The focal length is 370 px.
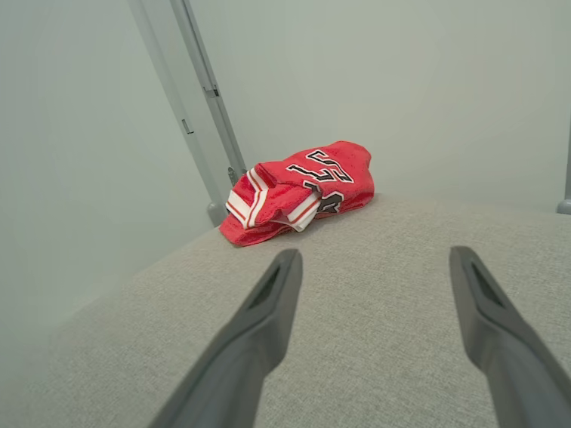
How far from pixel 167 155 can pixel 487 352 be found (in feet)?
3.133

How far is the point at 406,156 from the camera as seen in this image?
0.808 meters

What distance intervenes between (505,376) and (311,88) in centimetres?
93.3

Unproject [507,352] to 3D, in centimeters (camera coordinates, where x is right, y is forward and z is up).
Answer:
(4.4, 6.6, -2.8)

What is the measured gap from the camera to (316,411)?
23.2 cm

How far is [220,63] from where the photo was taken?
115.2cm

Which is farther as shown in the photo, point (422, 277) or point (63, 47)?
point (63, 47)

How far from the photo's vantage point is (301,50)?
90.0 centimetres

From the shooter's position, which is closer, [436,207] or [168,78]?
[436,207]

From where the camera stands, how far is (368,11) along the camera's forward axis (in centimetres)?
72.7

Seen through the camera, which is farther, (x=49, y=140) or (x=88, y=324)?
(x=49, y=140)

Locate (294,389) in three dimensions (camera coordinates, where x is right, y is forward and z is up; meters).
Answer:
(0.006, 0.253, -0.119)

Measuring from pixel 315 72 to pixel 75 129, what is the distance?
514mm

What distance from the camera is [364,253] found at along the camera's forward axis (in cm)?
37.2

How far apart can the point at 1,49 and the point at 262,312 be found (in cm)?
87.5

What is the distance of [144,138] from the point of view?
3.025 feet

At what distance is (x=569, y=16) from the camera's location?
480 mm

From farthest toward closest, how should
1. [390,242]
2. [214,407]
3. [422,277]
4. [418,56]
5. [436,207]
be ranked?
[418,56]
[436,207]
[390,242]
[422,277]
[214,407]

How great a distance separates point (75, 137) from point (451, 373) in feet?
2.768

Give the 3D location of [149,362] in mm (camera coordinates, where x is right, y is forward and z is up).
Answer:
(-113, 338, -127)

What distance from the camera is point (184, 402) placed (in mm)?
67

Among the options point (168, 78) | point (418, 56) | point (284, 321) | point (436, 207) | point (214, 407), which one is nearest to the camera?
point (214, 407)

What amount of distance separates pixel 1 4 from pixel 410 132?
30.53 inches
